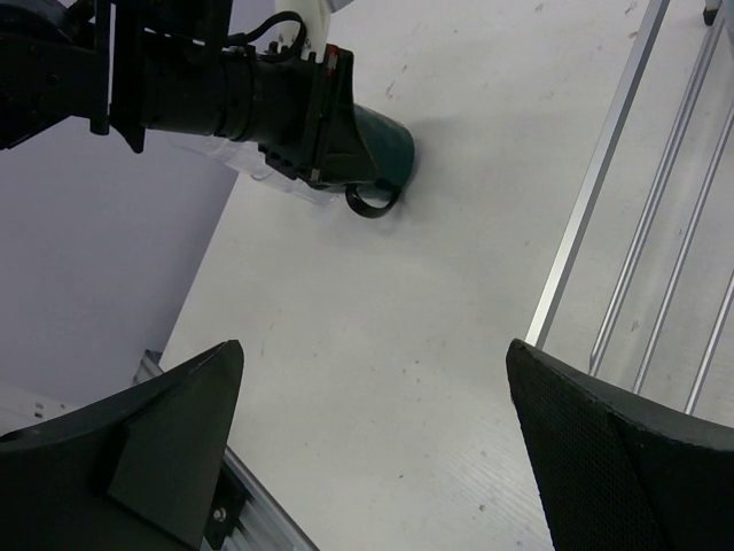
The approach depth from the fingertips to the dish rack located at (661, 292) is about 3.7 in.
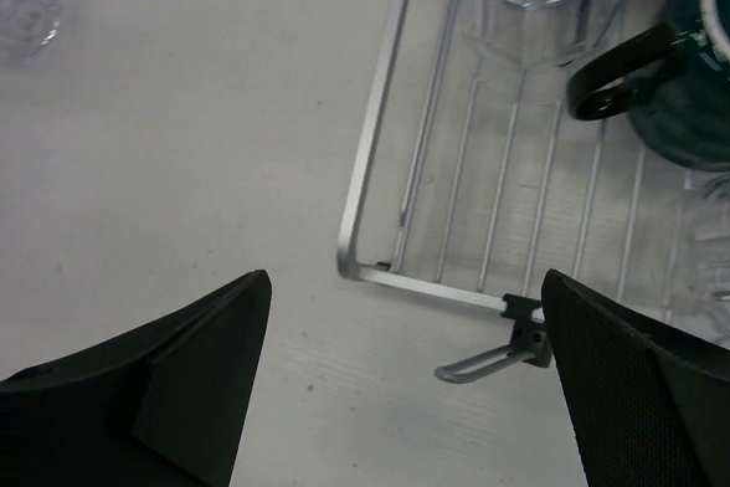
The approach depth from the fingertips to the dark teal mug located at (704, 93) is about 3.0 in.
